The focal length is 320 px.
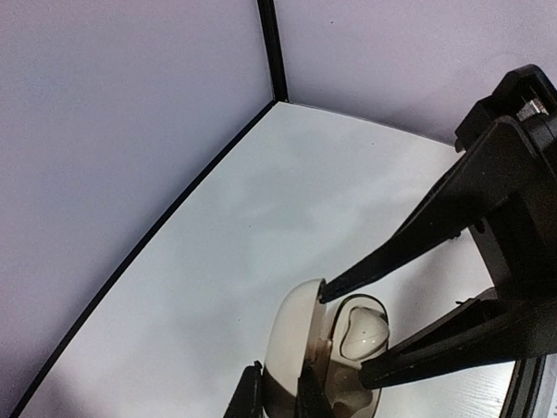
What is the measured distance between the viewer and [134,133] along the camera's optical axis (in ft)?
1.764

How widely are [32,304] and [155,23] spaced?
1.830 ft

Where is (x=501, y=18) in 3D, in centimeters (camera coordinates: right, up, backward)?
(44.1, 37.4, -43.9)

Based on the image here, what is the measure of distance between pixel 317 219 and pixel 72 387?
0.564m

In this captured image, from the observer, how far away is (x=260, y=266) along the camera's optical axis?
54.6cm

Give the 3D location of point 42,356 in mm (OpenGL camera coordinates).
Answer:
(-474, -298, -466)

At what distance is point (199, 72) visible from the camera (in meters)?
0.621

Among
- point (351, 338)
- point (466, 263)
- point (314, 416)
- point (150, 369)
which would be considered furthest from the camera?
point (466, 263)

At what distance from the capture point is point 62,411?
15.63 inches

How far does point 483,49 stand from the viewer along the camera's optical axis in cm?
51.0

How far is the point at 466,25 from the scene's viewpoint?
494mm

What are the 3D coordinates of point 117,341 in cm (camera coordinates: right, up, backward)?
(-28.7, -23.8, -48.3)

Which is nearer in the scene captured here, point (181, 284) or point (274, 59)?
point (181, 284)

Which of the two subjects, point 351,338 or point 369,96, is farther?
point 369,96

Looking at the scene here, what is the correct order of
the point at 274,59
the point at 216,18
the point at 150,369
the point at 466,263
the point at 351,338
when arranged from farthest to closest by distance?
the point at 274,59 → the point at 216,18 → the point at 466,263 → the point at 150,369 → the point at 351,338

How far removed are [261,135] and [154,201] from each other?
30.7 centimetres

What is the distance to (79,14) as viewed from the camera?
1.147 feet

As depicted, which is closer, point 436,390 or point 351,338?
point 351,338

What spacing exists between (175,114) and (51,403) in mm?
631

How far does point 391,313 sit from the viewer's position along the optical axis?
0.455 m

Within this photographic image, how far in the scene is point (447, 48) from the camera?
21.94 inches

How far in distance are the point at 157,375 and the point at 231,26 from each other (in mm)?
725

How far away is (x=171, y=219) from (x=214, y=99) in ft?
0.950
